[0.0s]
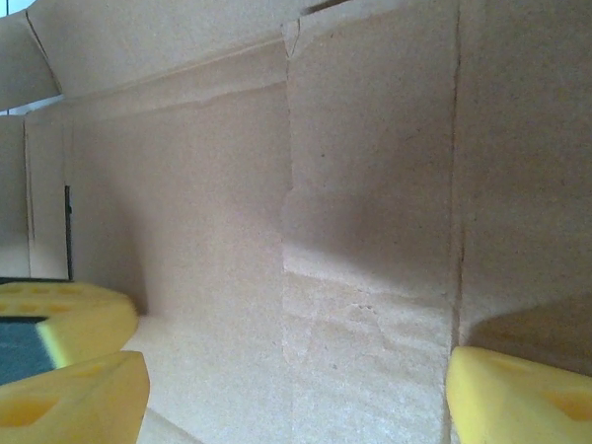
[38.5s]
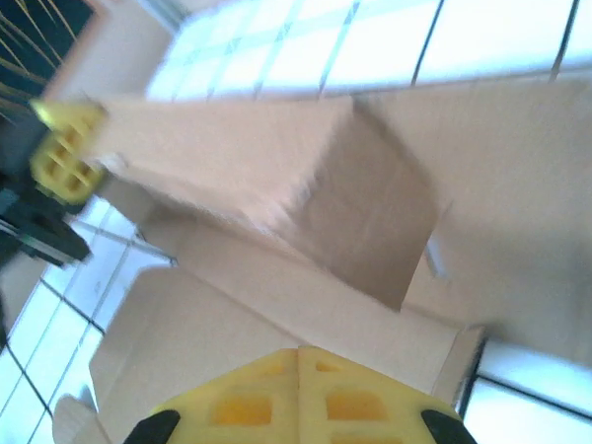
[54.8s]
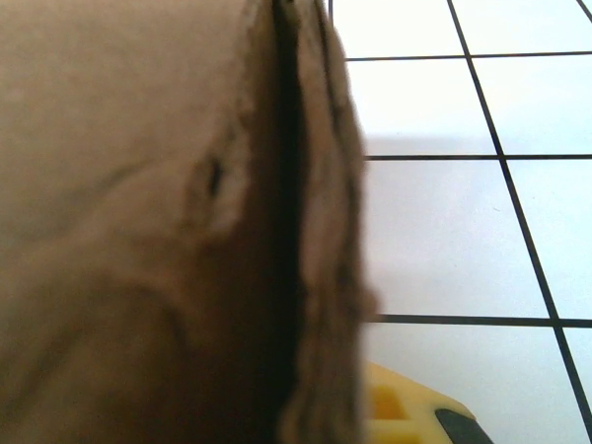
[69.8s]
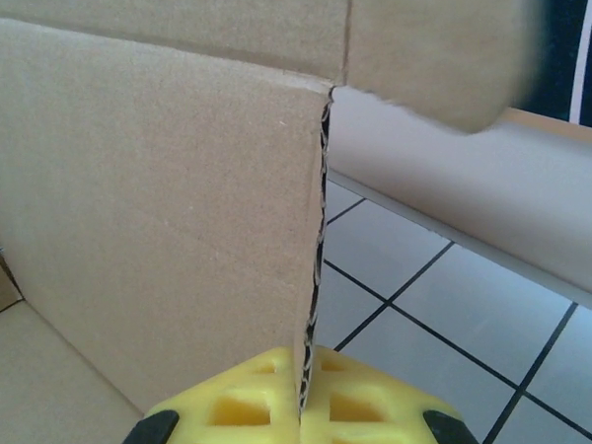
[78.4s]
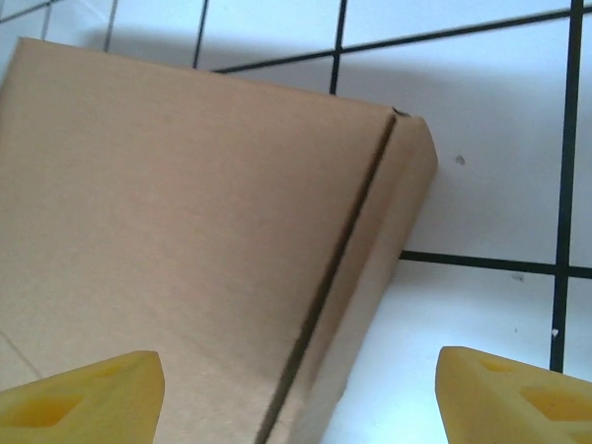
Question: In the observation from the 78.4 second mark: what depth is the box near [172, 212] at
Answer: roughly 16.3 cm

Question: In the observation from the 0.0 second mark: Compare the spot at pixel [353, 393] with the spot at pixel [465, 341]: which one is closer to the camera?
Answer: the spot at pixel [465, 341]

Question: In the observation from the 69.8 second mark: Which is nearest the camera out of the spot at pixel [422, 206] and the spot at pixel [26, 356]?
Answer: the spot at pixel [26, 356]

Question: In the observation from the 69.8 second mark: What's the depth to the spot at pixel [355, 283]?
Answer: roughly 31.5 cm

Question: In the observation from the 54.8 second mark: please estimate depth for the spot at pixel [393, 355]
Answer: roughly 16.9 cm

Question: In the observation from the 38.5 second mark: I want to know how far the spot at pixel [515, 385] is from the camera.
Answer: roughly 19.1 cm

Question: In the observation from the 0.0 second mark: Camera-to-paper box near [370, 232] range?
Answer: roughly 11.0 cm

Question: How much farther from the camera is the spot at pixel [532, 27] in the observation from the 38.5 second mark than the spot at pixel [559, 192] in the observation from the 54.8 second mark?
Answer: 6.3 cm

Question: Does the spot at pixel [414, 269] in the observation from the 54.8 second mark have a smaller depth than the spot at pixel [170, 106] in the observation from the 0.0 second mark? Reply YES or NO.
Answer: NO

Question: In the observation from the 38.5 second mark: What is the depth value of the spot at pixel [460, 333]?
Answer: roughly 21.6 cm

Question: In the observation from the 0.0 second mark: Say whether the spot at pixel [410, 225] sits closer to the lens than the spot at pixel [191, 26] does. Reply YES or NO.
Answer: YES

